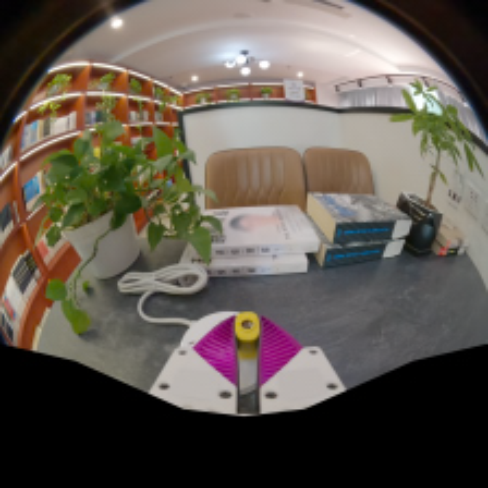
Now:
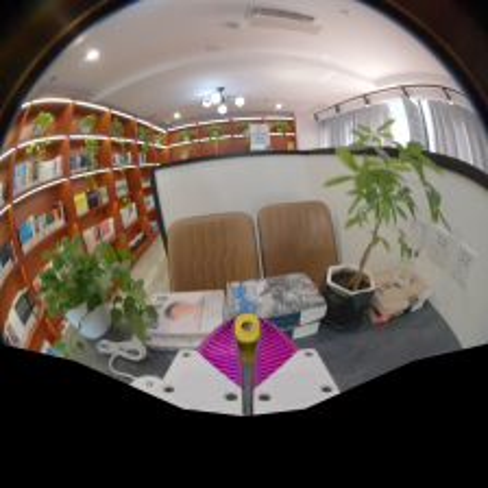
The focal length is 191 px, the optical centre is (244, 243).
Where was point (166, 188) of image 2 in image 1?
[195, 131]
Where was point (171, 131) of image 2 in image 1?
[187, 94]
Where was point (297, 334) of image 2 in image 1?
[388, 252]
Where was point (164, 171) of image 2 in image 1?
[192, 115]
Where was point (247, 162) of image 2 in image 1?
[281, 111]
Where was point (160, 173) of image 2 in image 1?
[187, 117]
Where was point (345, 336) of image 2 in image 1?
[421, 261]
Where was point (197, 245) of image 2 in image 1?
[240, 177]
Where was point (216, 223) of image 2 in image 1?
[264, 155]
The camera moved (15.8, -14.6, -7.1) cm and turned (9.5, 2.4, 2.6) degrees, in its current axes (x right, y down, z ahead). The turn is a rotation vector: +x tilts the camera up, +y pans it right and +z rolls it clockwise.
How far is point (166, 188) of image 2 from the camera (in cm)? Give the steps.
Same point in image 1: (195, 131)
Lens distortion: too large to triangulate
Estimated depth ≈ 127.9 cm
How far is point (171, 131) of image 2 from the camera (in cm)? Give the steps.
Same point in image 1: (187, 94)
Lens distortion: too large to triangulate
Estimated depth ≈ 387.1 cm
